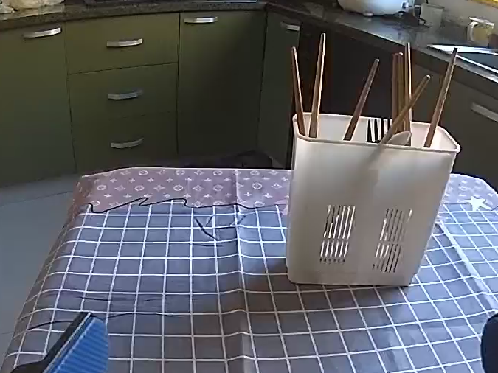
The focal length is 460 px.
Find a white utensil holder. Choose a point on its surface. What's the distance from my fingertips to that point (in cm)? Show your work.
Where the fingertips would meet: at (292, 310), depth ≈ 13.1 cm
White utensil holder: at (364, 203), depth ≈ 39.5 cm
Ahead = object depth - fingertip depth = 39.5 - 13.1 = 26.4 cm
Right of the fingertips ≈ 6.2 cm
Down from the fingertips ≈ -2.5 cm
Total distance = √(ahead² + right² + down²) = √(26.4² + 6.2² + (-2.5)²) = 27.2 cm
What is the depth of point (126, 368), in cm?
33.0
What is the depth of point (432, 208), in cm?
40.2
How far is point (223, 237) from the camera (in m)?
0.50
